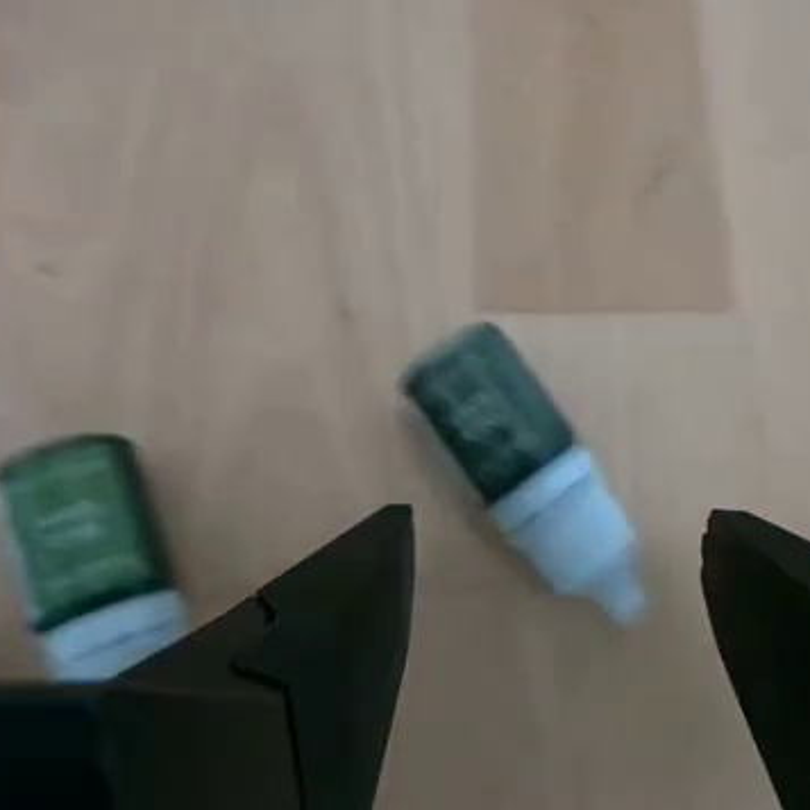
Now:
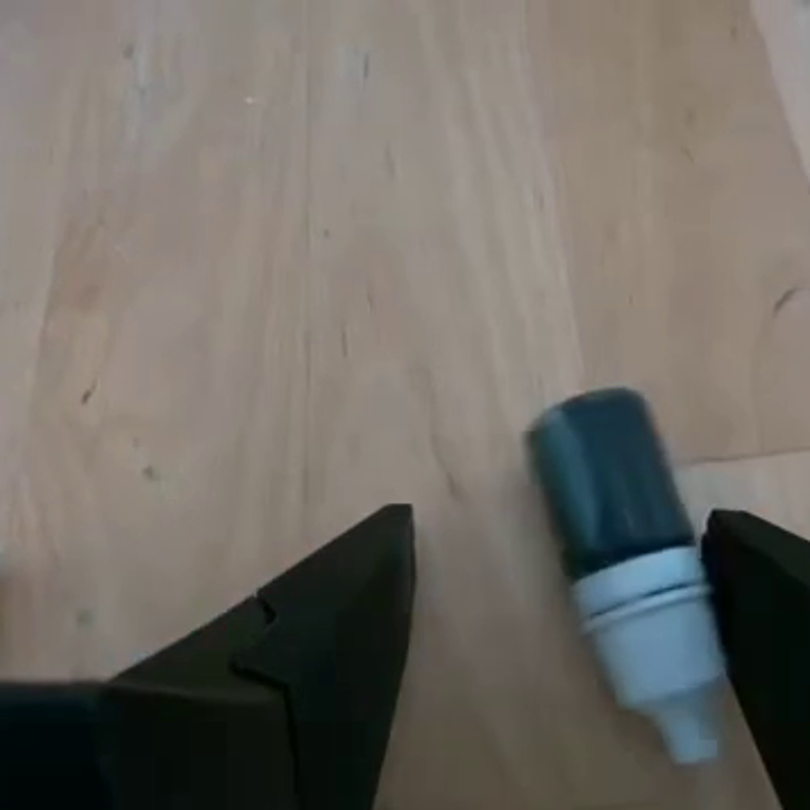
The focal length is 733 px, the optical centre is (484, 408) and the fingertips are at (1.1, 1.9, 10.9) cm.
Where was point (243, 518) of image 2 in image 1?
[140, 323]
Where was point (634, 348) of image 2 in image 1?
[520, 202]
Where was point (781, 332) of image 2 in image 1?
[653, 204]
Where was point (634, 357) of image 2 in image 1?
[518, 210]
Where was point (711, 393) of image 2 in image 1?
[584, 252]
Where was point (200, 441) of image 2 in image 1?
[97, 244]
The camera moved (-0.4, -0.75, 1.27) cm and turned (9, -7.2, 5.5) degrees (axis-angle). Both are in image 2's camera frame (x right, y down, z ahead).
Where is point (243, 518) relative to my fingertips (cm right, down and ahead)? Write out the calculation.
Same point in image 1: (140, 323)
Lens distortion: small
Corrected for the turn = (140, 323) rotated by (-9, 7.2, -5.5) degrees = (247, 467)
Shift in y = 467 - 518 = -51 px
Pixels from centre = 467 - 408 = 59 px
Depth = (focal length · move down - pixels from centre · move ahead) / shift = (733 · (-0.75) - 59 · 1.27) / (-51) = (-549.75 - 74.93) / (-51) = -624.68 / (-51) = 12.2 cm
Right of the camera = (x - centre x) · depth / focal length = (243 - 484) · 12.2 / 733 = -4.0 cm
Down from the camera = (y - centre y) · depth / focal length = (518 - 408) · 12.2 / 733 = 1.8 cm
From the fingertips = (right, down, depth) - fingertips = (-4.0, 1.8, 12.2) - (1.1, 1.9, 10.9) = (-5.1, -0.1, 1.3) cm
Between the fingers? no
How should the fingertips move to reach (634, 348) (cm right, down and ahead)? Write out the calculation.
Same point in image 1: (520, 202)
Lens distortion: small
Corrected for the turn = (520, 202) rotated by (-9, 7.2, -5.5) degrees = (597, 313)
Shift in x = 597 - 634 = -37 px
Pixels from centre = 597 - 484 = 113 px
Depth = (focal length · move right - pixels from centre · move ahead) / shift = (733 · (-0.4) - 113 · 1.27) / (-37) = (-293.2 - 143.51) / (-37) = -436.71 / (-37) = 11.8 cm
Right of the camera = (x - centre x) · depth / focal length = (634 - 484) · 11.8 / 733 = 2.4 cm
Down from the camera = (y - centre y) · depth / focal length = (348 - 408) · 11.8 / 733 = -1.0 cm
From the fingertips = (right, down, depth) - fingertips = (2.4, -1.0, 11.8) - (1.1, 1.9, 10.9) = (1.3, -2.9, 0.9) cm
Between the fingers? no
